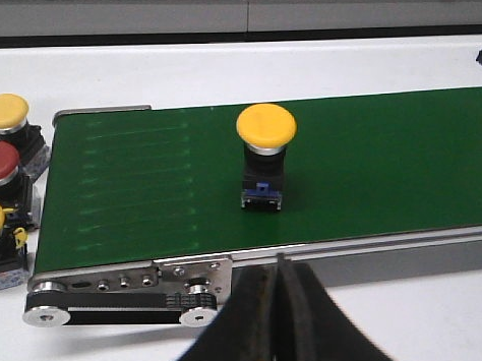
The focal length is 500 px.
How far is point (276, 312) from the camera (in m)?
0.100
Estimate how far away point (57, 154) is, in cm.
39.2
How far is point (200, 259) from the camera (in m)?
0.344
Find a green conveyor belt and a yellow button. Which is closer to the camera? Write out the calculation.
Green conveyor belt: pixel (144, 185), depth: about 37.9 cm
Yellow button: pixel (266, 126), depth: about 32.4 cm
Compare the depths: 32.4 < 37.9
Answer: yellow button
